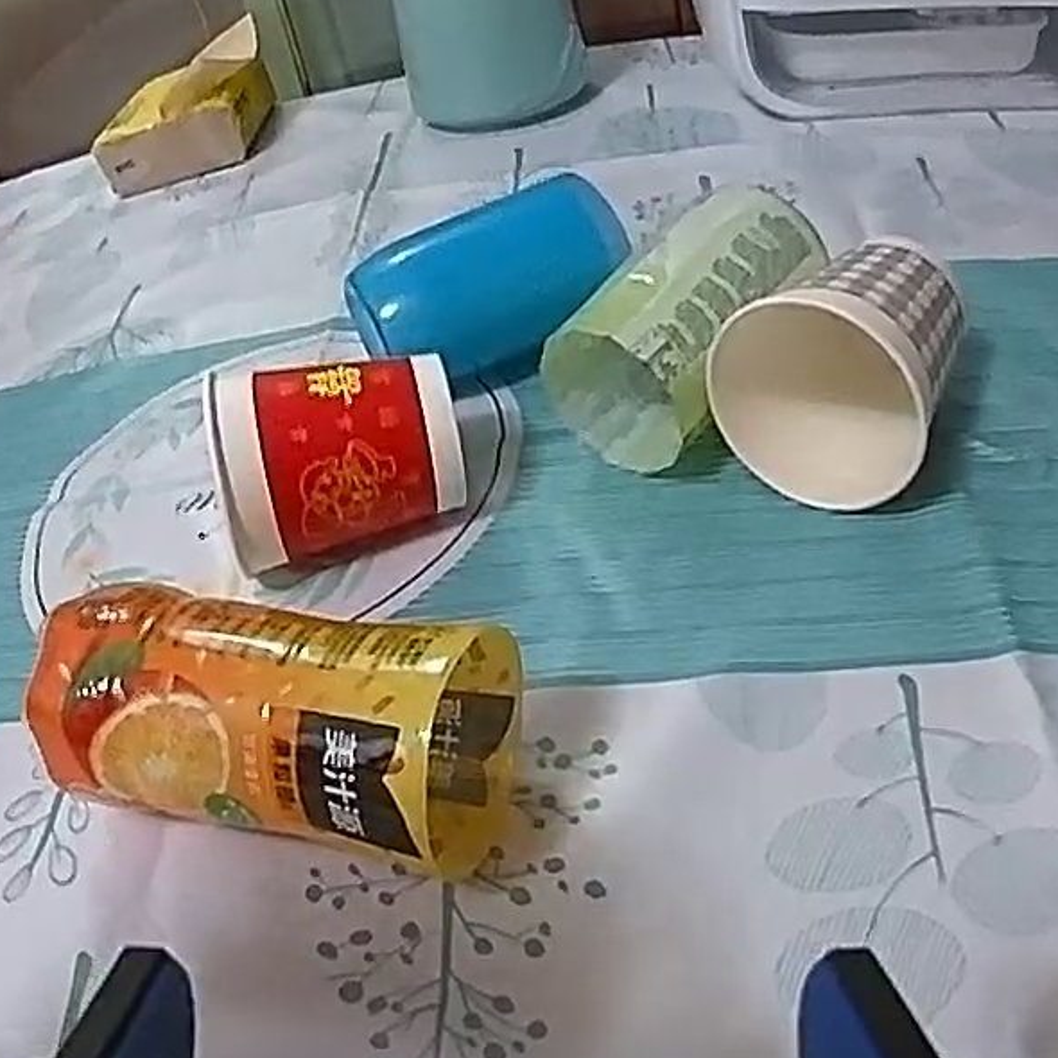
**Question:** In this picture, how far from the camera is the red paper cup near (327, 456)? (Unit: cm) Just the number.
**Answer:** 32.9

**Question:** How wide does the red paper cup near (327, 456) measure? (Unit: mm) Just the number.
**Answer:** 75

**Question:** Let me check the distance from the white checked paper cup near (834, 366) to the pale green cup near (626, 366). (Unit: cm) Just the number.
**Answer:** 6.4

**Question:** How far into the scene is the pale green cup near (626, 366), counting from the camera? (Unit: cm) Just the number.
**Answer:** 32.9

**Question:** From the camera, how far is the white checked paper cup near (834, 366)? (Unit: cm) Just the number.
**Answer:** 31.0

